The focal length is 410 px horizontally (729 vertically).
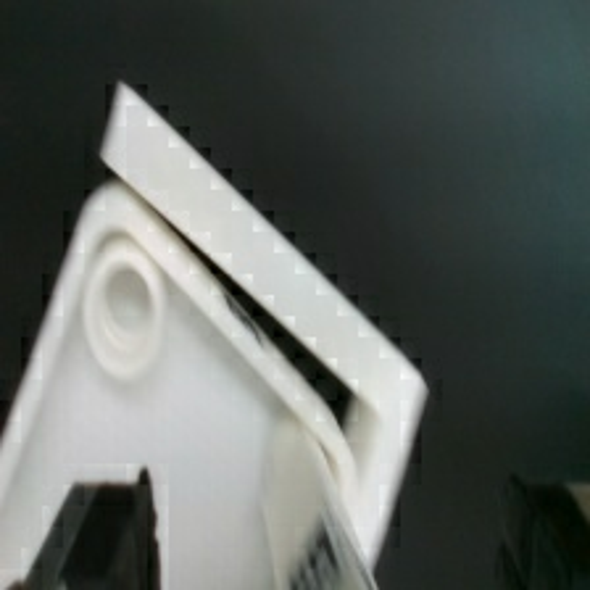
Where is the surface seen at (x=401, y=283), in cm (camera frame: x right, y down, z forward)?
(6.6, -0.3, 26.8)

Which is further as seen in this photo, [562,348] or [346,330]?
[562,348]

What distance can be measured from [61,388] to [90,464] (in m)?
0.028

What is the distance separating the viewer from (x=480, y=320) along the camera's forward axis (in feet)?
0.934

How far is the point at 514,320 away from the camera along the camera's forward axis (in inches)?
11.48

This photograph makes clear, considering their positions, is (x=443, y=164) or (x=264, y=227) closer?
(x=264, y=227)

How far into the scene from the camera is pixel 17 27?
8.00 inches

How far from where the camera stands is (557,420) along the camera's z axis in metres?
0.307

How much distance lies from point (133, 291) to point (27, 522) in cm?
9.4

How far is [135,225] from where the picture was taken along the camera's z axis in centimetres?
20.2

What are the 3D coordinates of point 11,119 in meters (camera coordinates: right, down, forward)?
(-0.143, -0.048, 0.207)

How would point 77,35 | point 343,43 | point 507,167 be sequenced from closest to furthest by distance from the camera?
1. point 77,35
2. point 343,43
3. point 507,167

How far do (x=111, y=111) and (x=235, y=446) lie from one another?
0.123 m

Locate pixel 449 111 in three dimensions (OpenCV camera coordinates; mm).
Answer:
(95, -64, 264)

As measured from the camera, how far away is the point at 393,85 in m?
0.254

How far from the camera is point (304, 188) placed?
0.247m

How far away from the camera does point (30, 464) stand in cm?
22.3

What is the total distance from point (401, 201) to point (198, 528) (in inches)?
6.58

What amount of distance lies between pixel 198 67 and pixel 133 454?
0.414 ft

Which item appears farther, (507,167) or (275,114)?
(507,167)

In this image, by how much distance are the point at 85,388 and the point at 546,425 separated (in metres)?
0.308

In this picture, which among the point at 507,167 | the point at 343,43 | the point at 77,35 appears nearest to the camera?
the point at 77,35

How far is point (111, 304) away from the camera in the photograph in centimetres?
21.2
